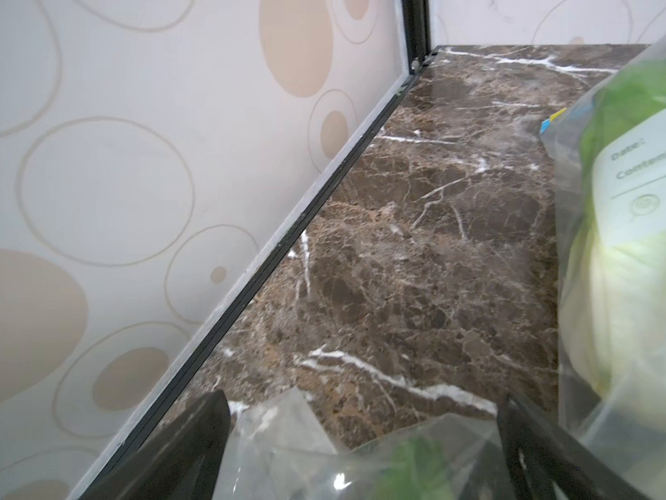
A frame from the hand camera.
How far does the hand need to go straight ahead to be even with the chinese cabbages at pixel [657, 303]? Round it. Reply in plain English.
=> About 3 cm.
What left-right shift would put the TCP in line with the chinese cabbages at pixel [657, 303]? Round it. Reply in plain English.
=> About 12 cm right, I think.
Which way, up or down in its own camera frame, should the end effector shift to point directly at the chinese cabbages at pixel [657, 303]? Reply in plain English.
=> Up from the camera's view.
